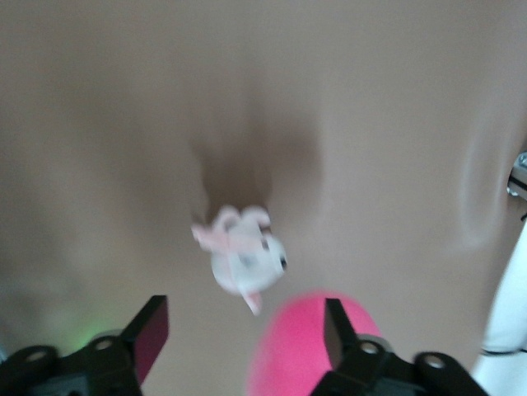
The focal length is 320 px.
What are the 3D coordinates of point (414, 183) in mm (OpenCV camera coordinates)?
(246, -30, 530)

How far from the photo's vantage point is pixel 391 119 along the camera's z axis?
486mm

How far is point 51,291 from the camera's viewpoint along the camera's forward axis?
0.68m

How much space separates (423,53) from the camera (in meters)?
0.44

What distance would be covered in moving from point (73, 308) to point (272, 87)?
639 mm

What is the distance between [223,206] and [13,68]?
381mm

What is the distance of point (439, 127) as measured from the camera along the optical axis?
0.49m

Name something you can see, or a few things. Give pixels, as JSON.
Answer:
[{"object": "pink toy", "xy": [299, 351]}]

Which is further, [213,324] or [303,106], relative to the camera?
[213,324]

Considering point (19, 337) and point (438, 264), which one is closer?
point (438, 264)

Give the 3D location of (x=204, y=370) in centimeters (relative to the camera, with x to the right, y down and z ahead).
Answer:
(-15.0, 41.2, 77.3)

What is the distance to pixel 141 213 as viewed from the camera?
1.913 ft

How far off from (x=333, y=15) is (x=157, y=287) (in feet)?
1.90

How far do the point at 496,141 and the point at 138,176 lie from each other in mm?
584

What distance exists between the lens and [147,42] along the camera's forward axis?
455mm

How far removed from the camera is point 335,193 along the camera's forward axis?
0.55m

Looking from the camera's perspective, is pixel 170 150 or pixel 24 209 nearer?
pixel 170 150

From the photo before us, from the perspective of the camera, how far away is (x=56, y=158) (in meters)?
0.54
